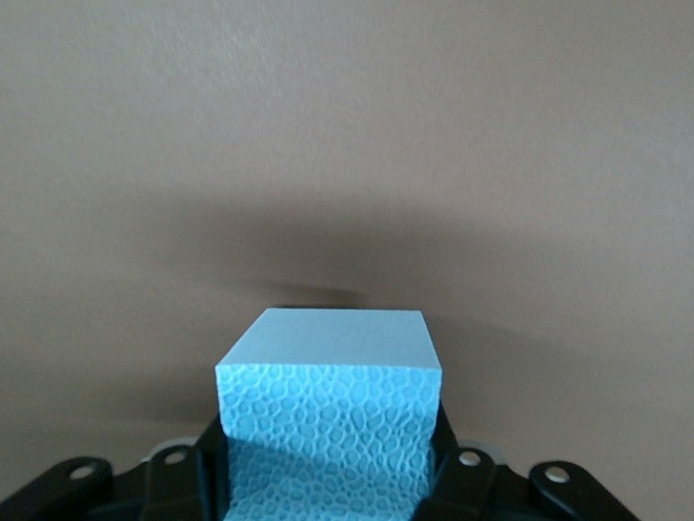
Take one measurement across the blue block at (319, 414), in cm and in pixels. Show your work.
Physical size ≈ 5.8 cm
Edge pixels: (221, 414), (435, 414)
Size in the image = 435 − 221 = 214 px
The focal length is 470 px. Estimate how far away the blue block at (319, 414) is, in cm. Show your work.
Depth = focal length × physical size / size in the image = 470 × 5.8 / 214 = 12.7 cm
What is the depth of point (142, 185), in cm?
18.8
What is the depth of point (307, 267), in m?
0.201
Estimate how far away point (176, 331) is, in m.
0.201
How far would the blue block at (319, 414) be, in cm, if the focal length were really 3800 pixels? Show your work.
Depth = focal length × physical size / size in the image = 3800 × 5.8 / 214 = 103.0 cm
